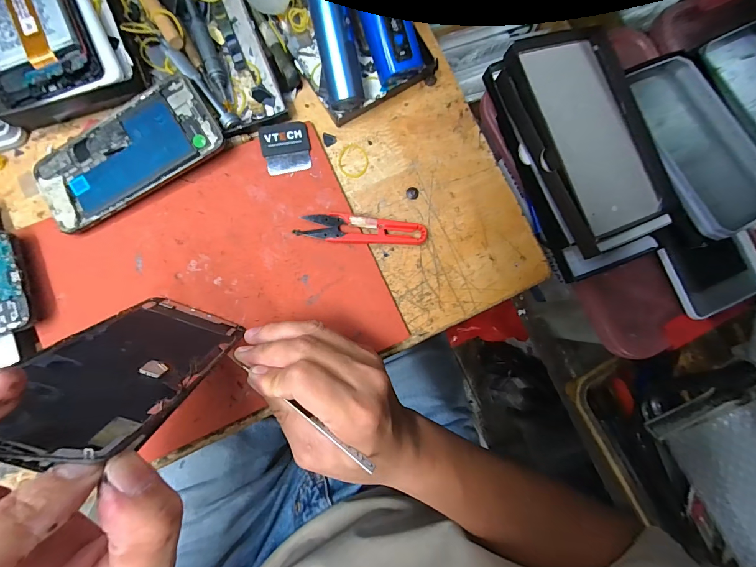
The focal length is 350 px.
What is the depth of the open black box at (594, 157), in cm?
30.1
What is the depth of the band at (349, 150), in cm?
29.9
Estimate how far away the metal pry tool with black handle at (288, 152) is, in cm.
29.0
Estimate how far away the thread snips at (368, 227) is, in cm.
28.8
